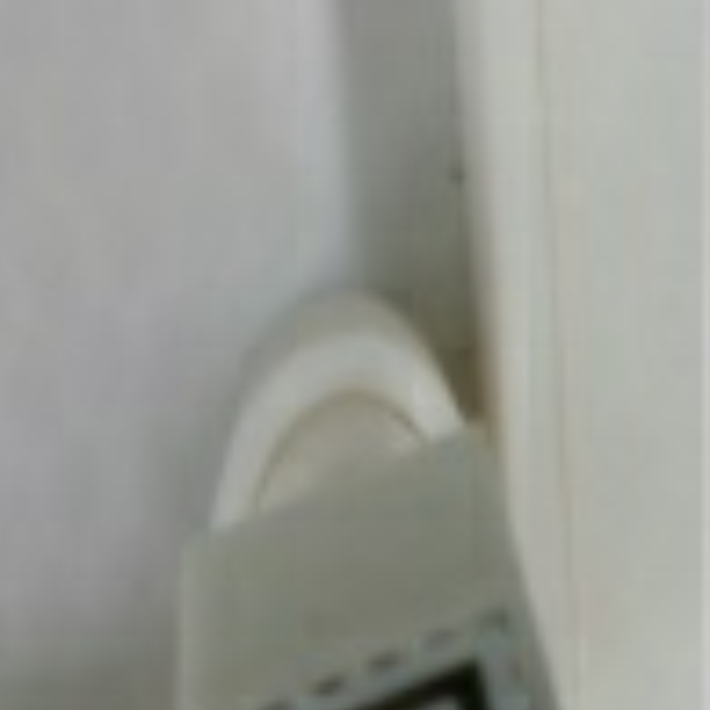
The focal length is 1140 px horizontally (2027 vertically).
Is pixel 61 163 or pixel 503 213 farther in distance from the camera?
pixel 61 163

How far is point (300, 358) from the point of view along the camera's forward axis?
128 millimetres

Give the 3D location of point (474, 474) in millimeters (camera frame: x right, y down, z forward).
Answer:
(12, 7, 111)

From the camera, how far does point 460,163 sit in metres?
0.15

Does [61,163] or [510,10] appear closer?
[510,10]

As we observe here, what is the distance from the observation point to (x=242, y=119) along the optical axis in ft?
0.49

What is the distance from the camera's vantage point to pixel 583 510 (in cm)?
13.0

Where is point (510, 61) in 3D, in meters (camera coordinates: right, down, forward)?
(0.017, -0.018, 0.124)

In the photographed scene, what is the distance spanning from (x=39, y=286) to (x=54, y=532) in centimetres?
1.8

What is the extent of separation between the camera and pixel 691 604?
132 millimetres

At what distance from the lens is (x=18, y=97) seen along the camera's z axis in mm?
146

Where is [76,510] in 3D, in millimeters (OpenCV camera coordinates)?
(-36, 12, 151)

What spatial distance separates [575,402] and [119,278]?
59 mm

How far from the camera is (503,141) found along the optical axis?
125mm

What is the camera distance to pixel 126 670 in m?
0.15

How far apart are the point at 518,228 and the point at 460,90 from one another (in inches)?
0.89

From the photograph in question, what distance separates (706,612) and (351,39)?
0.06m

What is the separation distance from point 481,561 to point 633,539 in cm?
3.2

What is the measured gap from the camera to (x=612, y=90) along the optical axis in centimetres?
12.6

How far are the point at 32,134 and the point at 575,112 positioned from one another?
0.07m
